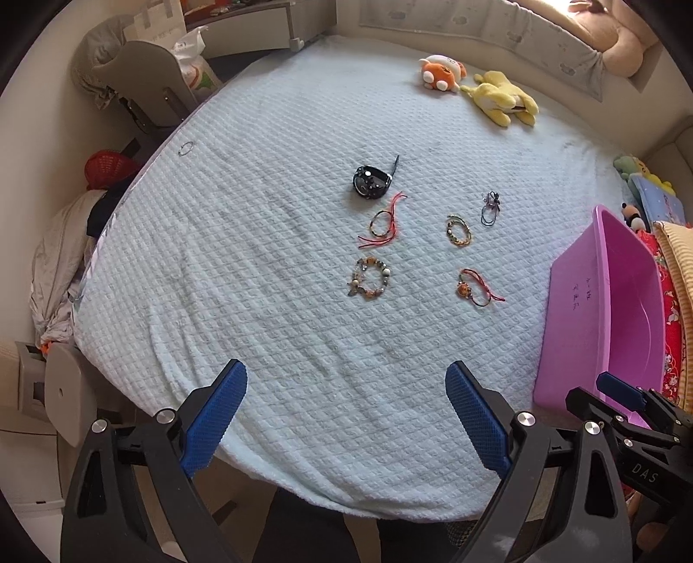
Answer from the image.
The point at [258, 441] and the orange charm located at [463, 289]: which is further from the camera?
Answer: The orange charm located at [463, 289]
Pick the farther one: the point at [238, 344] or the black watch located at [370, 182].
Answer: The black watch located at [370, 182]
Distance from the light blue bedspread located at [260, 269] to the orange charm located at [463, 289]?
Answer: About 342 millimetres
depth from camera for the light blue bedspread located at [260, 269]
Answer: About 433 millimetres
How far away from the viewer does the point at [474, 336] sit?
Answer: About 389 millimetres
